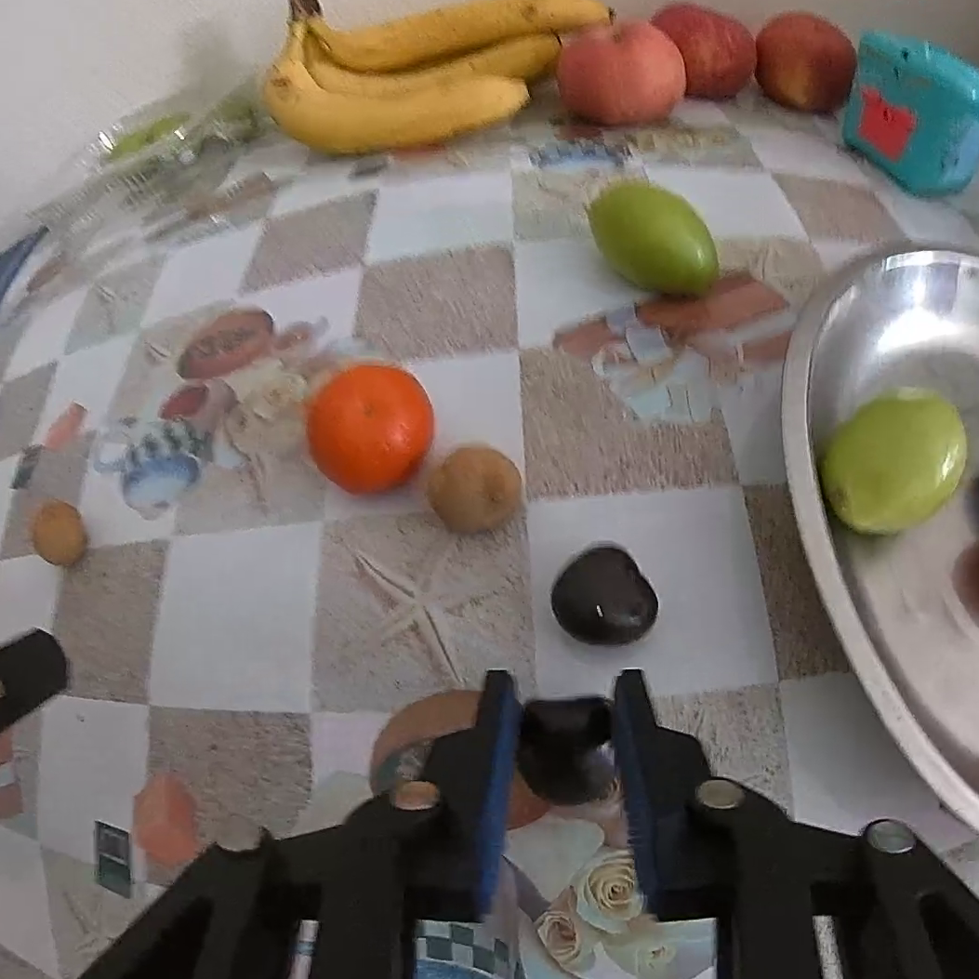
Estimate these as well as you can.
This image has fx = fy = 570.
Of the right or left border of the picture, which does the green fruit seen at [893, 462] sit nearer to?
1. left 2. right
2.
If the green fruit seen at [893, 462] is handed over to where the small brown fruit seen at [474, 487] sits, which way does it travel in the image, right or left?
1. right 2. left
2.
